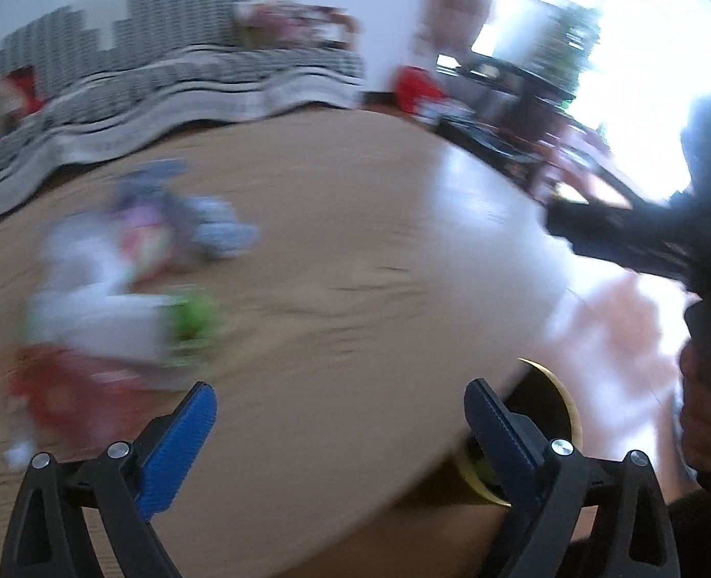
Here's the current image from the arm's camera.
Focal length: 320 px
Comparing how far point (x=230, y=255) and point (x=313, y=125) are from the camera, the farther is point (x=313, y=125).
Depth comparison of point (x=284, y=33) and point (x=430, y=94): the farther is point (x=430, y=94).
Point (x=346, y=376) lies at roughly 20.5 centimeters from the camera.
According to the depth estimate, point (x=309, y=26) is 89.9 centimeters from the camera.
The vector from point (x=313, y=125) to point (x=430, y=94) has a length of 197.0 centimeters.
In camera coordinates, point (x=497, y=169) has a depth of 106.3 centimeters.
